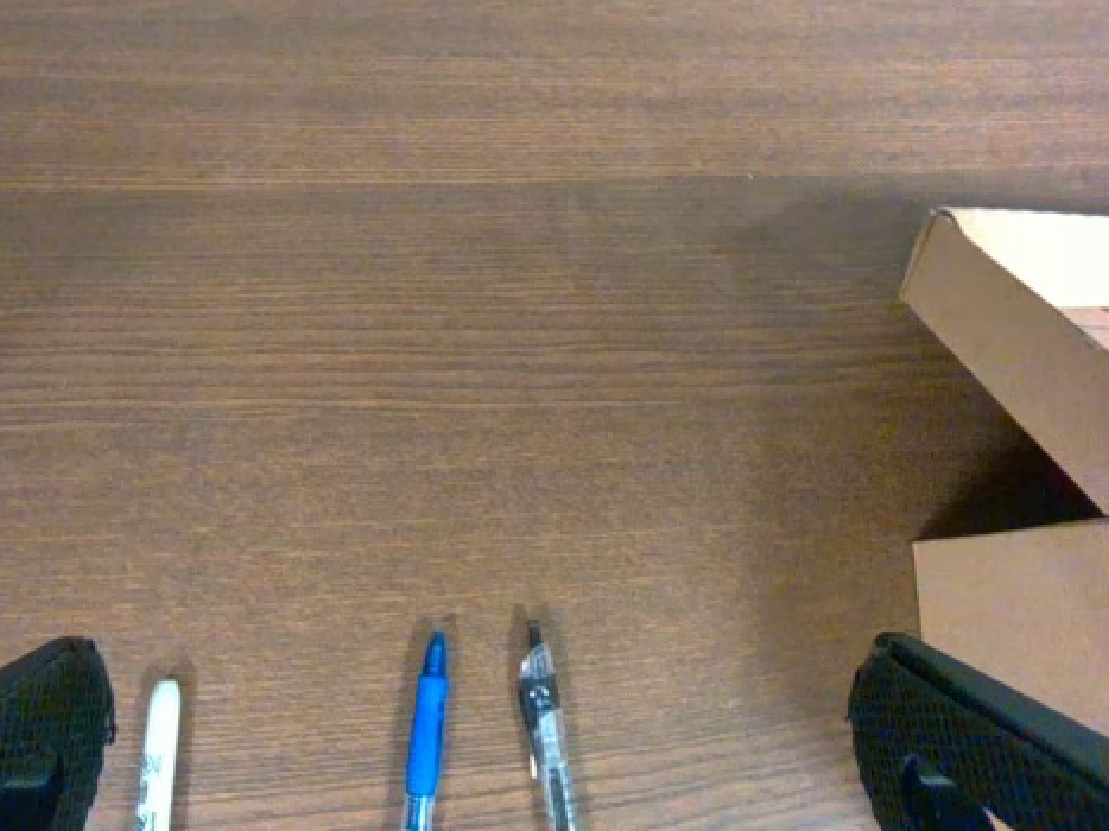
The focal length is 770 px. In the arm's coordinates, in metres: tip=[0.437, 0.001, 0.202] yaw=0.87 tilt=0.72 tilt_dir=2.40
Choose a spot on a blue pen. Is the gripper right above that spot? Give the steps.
Blue pen: at (426, 746)
Going straight down, the gripper lands at: (472, 634)
Error right in the image ≈ -0.016 m
Error up in the image ≈ -0.040 m
Image right, in the arm's axes = (cos(yaw), sin(yaw)) = (cos(0.87), sin(0.87)) = (0.645, 0.764)
Image up, in the arm's axes = (-sin(yaw), cos(yaw)) = (-0.764, 0.645)
Move = error right * image right + error up * image up = -0.016 * (0.645, 0.764) + (-0.040) * (-0.764, 0.645) = (0.020, -0.038) m
Target = tip + move = (0.437, 0.001) + (0.020, -0.038) = (0.457, -0.037) m
Length of the move = sqrt(0.020^2 + (-0.038)^2) = 0.043 m
Lined up (within 0.02 m)? 0.043 >= 0.02, so no
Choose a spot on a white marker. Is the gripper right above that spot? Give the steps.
White marker: at (162, 737)
Going straight down, the gripper lands at: (472, 634)
Error right in the image ≈ -0.112 m
Error up in the image ≈ -0.037 m
Image right, in the arm's axes = (cos(yaw), sin(yaw)) = (cos(0.87), sin(0.87)) = (0.645, 0.764)
Image up, in the arm's axes = (-sin(yaw), cos(yaw)) = (-0.764, 0.645)
Move = error right * image right + error up * image up = -0.112 * (0.645, 0.764) + (-0.037) * (-0.764, 0.645) = (-0.044, -0.109) m
Target = tip + move = (0.437, 0.001) + (-0.044, -0.109) = (0.393, -0.108) m
Length of the move = sqrt((-0.044)^2 + (-0.109)^2) = 0.118 m
Lined up (within 0.02 m)? 0.118 >= 0.02, so no
